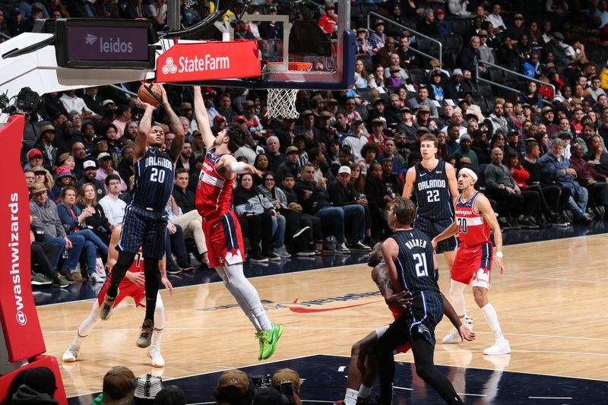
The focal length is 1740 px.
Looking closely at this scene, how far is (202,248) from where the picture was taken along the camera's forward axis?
25.1m

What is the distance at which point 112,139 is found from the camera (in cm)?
2632

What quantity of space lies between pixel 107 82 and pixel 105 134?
13648 mm

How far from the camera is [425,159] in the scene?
1912 centimetres

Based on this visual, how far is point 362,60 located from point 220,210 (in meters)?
20.8

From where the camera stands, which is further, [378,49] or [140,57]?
[378,49]

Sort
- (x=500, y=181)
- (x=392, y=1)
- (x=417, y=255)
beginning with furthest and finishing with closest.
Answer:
(x=392, y=1) → (x=500, y=181) → (x=417, y=255)

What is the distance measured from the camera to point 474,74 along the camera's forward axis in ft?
132

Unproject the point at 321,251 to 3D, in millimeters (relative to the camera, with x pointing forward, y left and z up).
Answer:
(28332, -292, -807)

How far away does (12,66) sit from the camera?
40.4 feet

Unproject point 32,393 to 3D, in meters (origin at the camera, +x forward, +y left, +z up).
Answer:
(9.59, 1.50, -1.05)

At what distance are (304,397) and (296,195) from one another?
45.6 ft

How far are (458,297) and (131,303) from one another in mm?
5549

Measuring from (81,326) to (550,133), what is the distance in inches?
872

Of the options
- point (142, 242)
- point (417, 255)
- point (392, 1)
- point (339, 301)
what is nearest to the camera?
point (417, 255)

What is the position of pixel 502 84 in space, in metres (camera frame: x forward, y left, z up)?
(41.08, -4.71, 2.79)

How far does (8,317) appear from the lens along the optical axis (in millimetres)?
12377

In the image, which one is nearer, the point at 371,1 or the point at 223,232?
the point at 223,232

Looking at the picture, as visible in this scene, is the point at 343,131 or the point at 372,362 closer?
the point at 372,362

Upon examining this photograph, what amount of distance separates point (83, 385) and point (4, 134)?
134 inches

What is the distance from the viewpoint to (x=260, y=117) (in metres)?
30.9

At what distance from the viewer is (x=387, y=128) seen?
33386 mm

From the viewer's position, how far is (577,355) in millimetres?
16162
